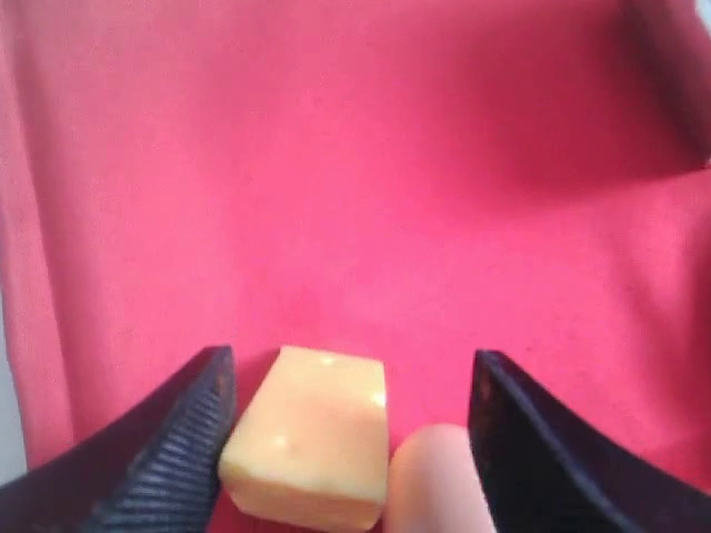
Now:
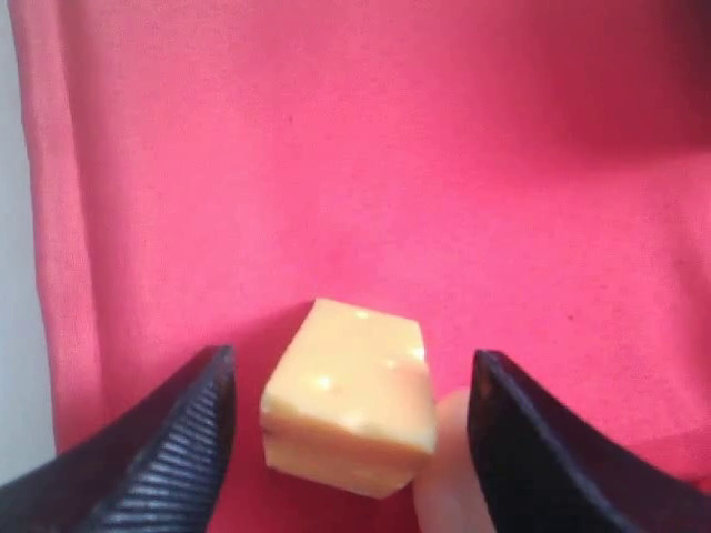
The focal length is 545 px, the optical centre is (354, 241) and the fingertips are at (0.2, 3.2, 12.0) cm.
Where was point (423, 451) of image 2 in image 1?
[376, 503]
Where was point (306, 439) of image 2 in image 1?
[265, 495]
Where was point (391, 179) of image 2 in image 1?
[348, 227]
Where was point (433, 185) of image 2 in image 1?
[389, 230]
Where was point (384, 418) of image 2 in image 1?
[340, 471]
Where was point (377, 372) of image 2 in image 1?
[337, 421]
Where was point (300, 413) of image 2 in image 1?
[258, 473]
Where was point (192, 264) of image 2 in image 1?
[158, 323]
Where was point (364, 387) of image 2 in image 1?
[320, 442]
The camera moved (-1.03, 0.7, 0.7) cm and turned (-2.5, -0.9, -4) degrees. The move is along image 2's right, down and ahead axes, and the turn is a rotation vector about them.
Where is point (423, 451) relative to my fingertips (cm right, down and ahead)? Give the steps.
Match in image 1: (376, 503)
Lens distortion: small
With the camera's turn undone = (376, 503) rotated by (2.5, 0.9, 4) degrees = (367, 476)
Parallax in x = 367 - 423 = -56 px
Pixels from centre = 367 - 354 = 13 px
Depth = (focal length · move right - pixels from centre · move ahead) / parallax = (545 · (-1.03) - 13 · 0.7) / (-56) = (-561.35 - 9.1) / (-56) = -570.45 / (-56) = 10.2 cm
Right of the camera = (x - centre x) · depth / focal length = (423 - 354) · 10.2 / 545 = 1.3 cm
Down from the camera = (y - centre y) · depth / focal length = (451 - 241) · 10.2 / 545 = 3.9 cm
Offset = (right, down, depth) - fingertips = (1.3, 3.9, 10.2) - (0.2, 3.2, 12.0) = (1.1, 0.7, -1.8) cm
Between the fingers? yes
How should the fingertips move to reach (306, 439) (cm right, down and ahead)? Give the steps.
Match in image 1: (265, 495)
Lens distortion: small
With the camera's turn undone = (265, 495) rotated by (2.5, 0.9, 4) degrees = (259, 460)
Parallax in x = 259 - 306 = -47 px
Pixels from centre = 259 - 354 = -95 px
Depth = (focal length · move right - pixels from centre · move ahead) / parallax = (545 · (-1.03) - (-95) · 0.7) / (-47) = (-561.35 - (-66.5)) / (-47) = -494.85 / (-47) = 10.5 cm
Right of the camera = (x - centre x) · depth / focal length = (306 - 354) · 10.5 / 545 = -0.9 cm
Down from the camera = (y - centre y) · depth / focal length = (439 - 241) · 10.5 / 545 = 3.8 cm
Offset = (right, down, depth) - fingertips = (-0.9, 3.8, 10.5) - (0.2, 3.2, 12.0) = (-1.1, 0.6, -1.5) cm
Between the fingers? yes
